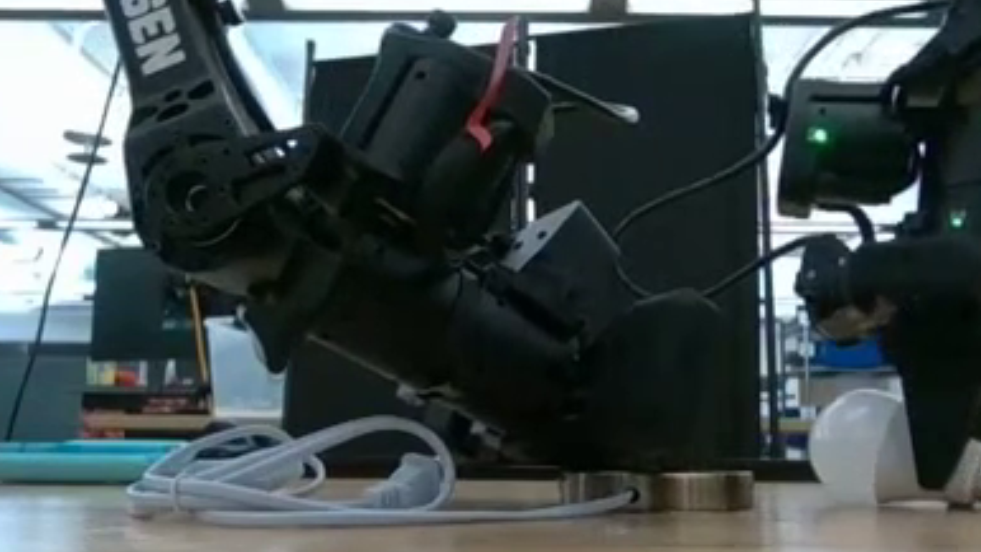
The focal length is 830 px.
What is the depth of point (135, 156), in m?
0.327
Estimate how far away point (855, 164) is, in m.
0.444
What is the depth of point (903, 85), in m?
0.441
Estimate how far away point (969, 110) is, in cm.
43.1
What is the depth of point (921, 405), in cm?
39.2
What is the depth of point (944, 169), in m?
0.432
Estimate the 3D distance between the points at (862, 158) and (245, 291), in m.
0.323
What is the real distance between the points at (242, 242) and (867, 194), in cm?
32.9
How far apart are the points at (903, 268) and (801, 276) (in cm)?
8.9
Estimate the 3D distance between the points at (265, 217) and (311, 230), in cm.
5.2
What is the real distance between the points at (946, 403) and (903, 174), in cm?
13.6
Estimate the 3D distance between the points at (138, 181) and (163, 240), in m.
0.026
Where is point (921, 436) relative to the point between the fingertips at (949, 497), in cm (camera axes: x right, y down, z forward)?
-2.1, -3.2, -1.6
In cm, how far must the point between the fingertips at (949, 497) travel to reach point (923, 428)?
4.4
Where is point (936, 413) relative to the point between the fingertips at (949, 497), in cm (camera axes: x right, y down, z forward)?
-1.7, -4.3, -2.0
